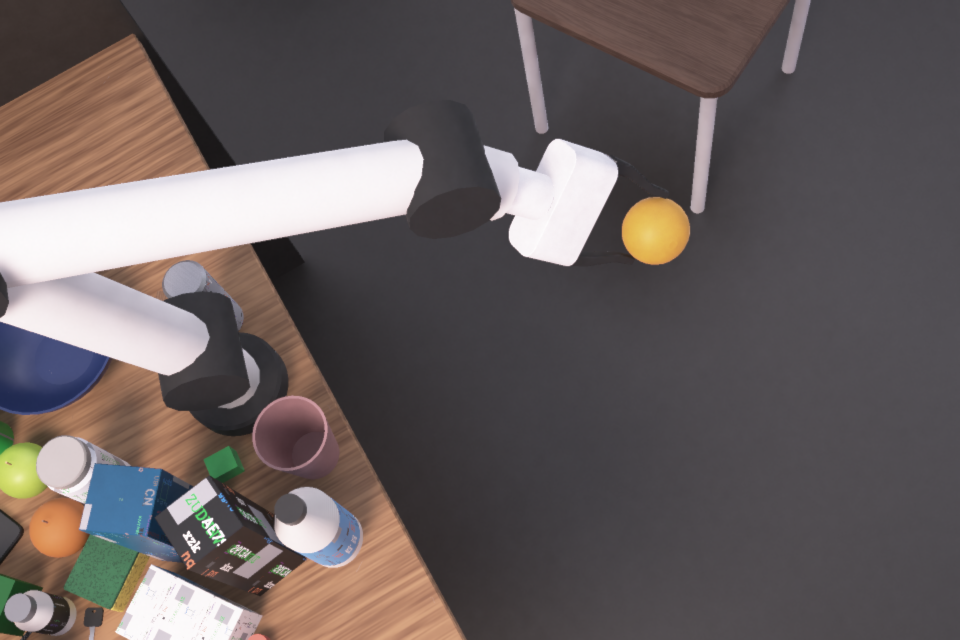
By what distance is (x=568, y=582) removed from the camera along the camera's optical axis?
1999 millimetres

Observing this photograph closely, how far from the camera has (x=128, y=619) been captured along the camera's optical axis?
1.181 meters

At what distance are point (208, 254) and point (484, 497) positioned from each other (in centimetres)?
87.2

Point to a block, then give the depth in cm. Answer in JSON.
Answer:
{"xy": [224, 464], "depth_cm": 127.2}

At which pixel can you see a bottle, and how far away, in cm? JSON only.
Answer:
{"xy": [41, 612], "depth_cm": 119.3}

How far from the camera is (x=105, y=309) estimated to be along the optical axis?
102.5 cm

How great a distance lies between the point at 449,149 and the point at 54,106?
75.9 cm

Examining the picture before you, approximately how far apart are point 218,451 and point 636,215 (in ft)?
1.826

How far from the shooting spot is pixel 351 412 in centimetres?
217.5

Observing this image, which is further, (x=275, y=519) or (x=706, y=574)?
(x=706, y=574)

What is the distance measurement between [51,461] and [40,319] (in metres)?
0.279

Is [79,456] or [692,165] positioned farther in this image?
[692,165]

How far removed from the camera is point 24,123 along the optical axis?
1.519m

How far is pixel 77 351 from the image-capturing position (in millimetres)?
1376

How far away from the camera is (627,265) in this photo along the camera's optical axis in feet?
7.236

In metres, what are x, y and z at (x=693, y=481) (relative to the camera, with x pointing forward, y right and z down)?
(2.033, 0.399, 0.301)

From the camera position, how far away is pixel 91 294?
1.010m

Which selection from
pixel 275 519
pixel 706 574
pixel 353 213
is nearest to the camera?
pixel 353 213

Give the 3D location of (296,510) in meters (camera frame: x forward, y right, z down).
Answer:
(1.083, -0.183, 0.190)
